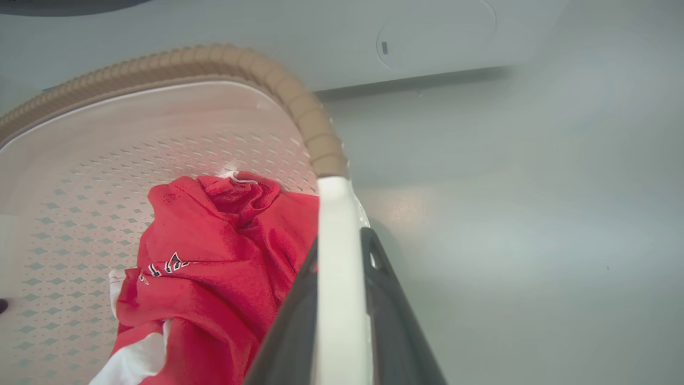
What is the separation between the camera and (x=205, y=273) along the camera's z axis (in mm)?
137

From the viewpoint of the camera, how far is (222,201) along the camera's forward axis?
158 mm

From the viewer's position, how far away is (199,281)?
0.457 feet

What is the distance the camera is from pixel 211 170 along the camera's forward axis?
0.167 metres

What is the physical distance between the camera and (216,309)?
0.439 feet
